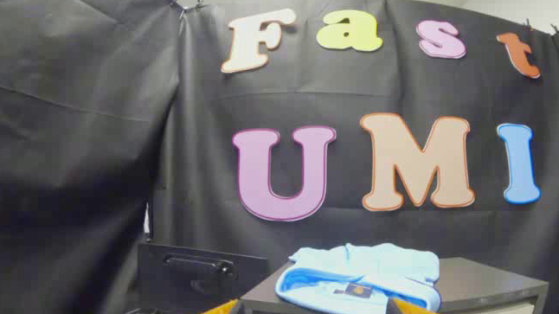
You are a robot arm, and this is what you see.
[INFO] estimated depth of the folded light blue garment seen at [360, 279]: 0.280 meters
[INFO] camera proximity the surface at [513, 246] vs the surface at [255, 97]: the surface at [513, 246]
[INFO] camera depth of the surface at [491, 301]: 0.209 meters
